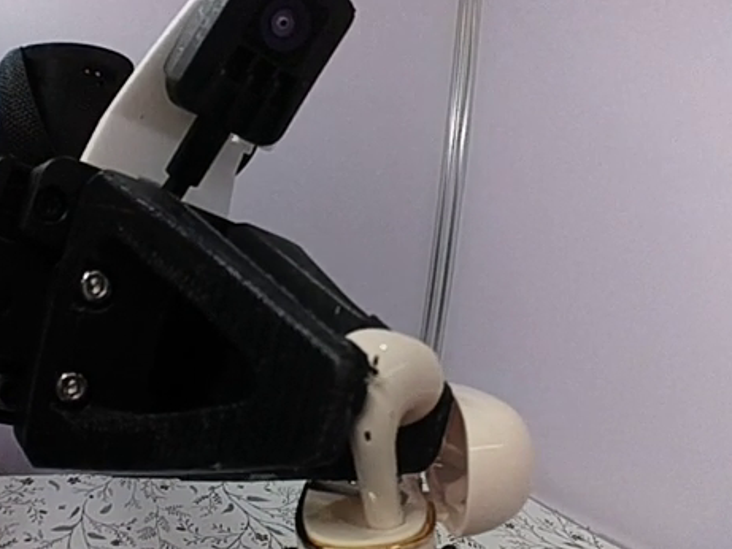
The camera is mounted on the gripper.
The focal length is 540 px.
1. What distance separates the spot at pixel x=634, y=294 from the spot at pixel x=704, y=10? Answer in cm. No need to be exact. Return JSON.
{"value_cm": 39}
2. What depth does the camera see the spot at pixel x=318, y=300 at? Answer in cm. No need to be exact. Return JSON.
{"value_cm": 10}
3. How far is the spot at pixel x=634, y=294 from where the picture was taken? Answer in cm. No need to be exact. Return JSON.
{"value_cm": 65}
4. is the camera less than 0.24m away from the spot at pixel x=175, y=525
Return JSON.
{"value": false}
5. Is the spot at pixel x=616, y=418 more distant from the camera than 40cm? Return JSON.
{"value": true}
